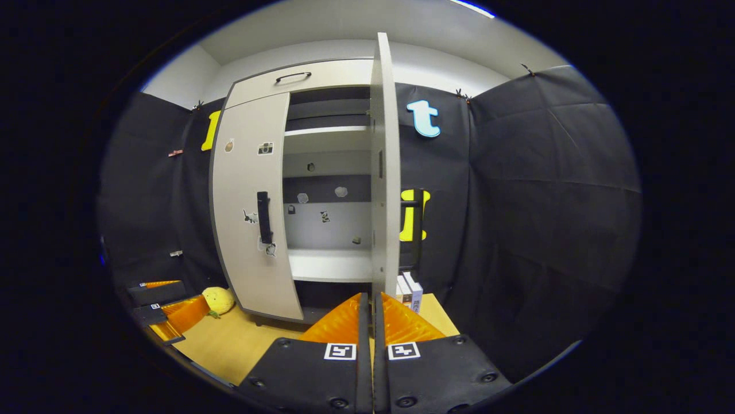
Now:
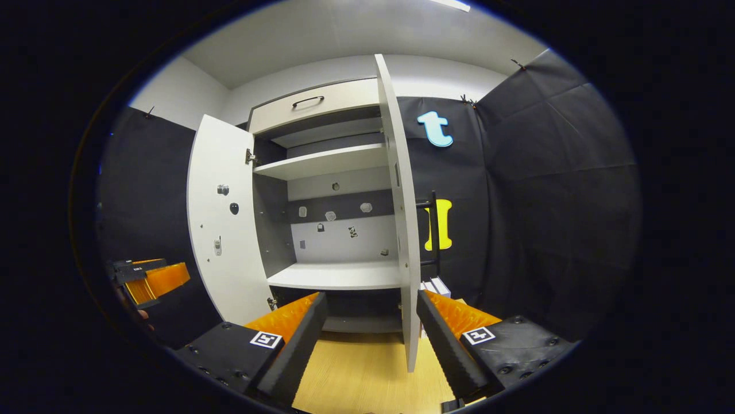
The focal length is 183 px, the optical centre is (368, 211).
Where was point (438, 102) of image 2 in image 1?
[431, 92]
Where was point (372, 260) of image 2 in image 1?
[343, 248]
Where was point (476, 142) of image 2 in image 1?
[463, 136]
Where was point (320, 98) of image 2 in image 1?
[307, 74]
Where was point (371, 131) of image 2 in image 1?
[357, 113]
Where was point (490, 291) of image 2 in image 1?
[460, 287]
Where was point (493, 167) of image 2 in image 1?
[477, 164]
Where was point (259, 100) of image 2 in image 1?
[244, 75]
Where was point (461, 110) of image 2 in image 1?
[454, 103]
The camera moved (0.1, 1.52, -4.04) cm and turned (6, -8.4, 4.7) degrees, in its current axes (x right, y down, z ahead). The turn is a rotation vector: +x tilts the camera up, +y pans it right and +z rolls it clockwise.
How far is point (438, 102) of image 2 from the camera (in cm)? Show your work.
Match in image 1: (431, 92)
Lens distortion: too large to triangulate
Depth by eye ≈ 84.7 cm
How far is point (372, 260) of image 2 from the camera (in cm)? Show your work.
Match in image 1: (343, 248)
Lens distortion: too large to triangulate
Depth by eye ≈ 77.6 cm
